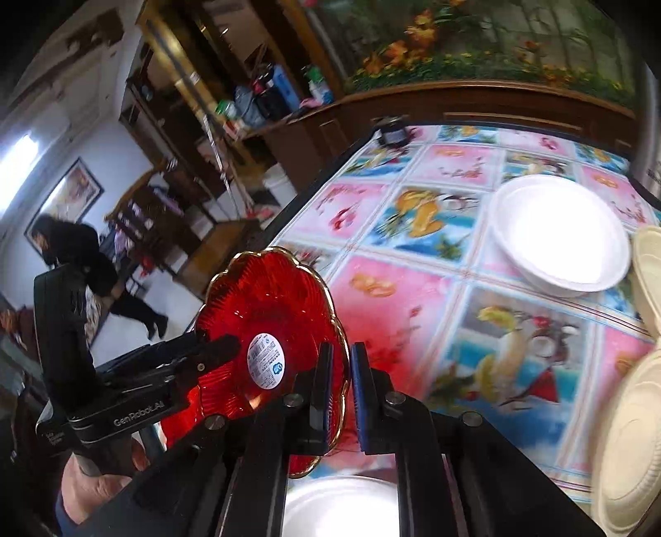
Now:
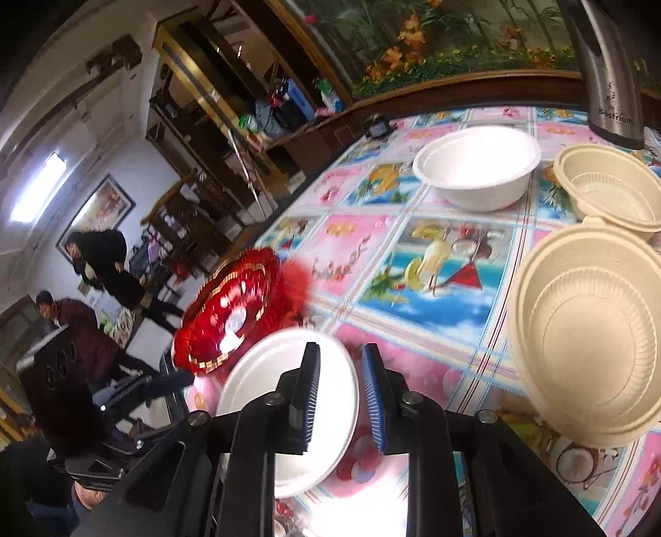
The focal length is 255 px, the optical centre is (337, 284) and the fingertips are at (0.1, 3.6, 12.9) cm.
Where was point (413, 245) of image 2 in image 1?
[480, 332]
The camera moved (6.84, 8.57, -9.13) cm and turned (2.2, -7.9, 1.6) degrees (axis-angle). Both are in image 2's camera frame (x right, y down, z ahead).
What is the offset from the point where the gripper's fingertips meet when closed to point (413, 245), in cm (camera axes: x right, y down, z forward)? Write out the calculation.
Same point in image 1: (480, 332)
Lens distortion: too large to triangulate
Depth ~ 25.8 cm
Right of the camera ~ 8.0 cm
Down from the camera ~ -4.1 cm
From the fingertips = (right, down, depth) - fingertips = (8.0, -4.1, 25.8) - (0.1, 3.6, 12.9) = (7.9, -7.7, 12.9) cm
Would closing now pinch that exact spot? no
